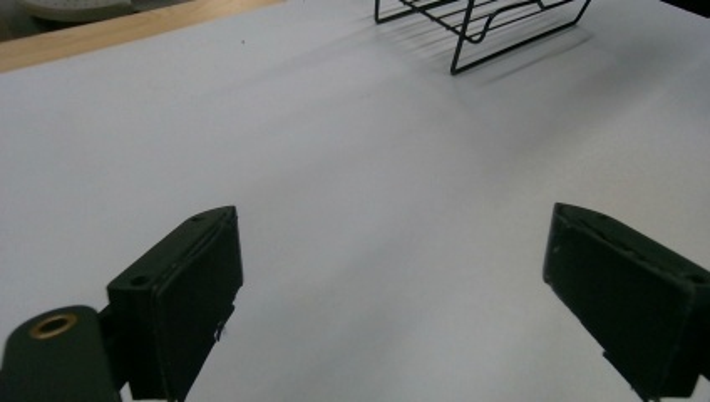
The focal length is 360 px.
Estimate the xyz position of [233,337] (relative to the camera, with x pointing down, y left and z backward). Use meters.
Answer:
(0.063, 0.057, -0.168)

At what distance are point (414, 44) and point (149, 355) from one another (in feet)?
1.129

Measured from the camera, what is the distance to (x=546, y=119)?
0.283 metres

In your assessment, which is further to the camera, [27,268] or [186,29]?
[186,29]

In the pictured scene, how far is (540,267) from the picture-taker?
0.657 ft

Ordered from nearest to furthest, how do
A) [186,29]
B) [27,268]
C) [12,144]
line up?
[27,268]
[12,144]
[186,29]

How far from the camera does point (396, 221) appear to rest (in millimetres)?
214

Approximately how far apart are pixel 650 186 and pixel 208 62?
1.137ft

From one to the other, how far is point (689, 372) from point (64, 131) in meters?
0.324

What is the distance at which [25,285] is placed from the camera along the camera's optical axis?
0.177m

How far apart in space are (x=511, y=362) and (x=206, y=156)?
21.2 cm

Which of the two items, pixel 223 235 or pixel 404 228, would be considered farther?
pixel 404 228

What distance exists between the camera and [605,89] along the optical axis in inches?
12.41

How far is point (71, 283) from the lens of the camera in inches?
7.05

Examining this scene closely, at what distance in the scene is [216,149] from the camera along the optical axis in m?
0.242

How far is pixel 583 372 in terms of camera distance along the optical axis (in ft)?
0.546

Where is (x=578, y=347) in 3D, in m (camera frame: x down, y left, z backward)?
(0.070, -0.107, -0.174)

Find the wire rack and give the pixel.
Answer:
[481, 25]
